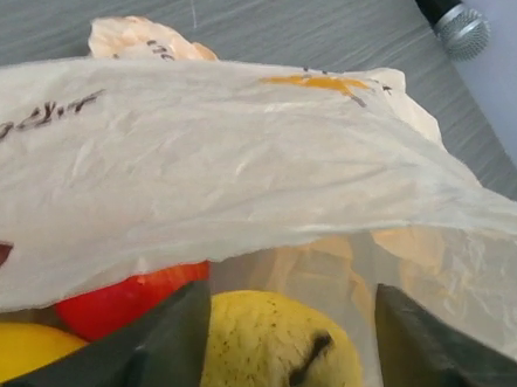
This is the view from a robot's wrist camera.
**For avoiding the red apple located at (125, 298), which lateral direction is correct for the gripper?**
right

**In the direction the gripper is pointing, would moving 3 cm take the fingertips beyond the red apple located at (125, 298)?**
no

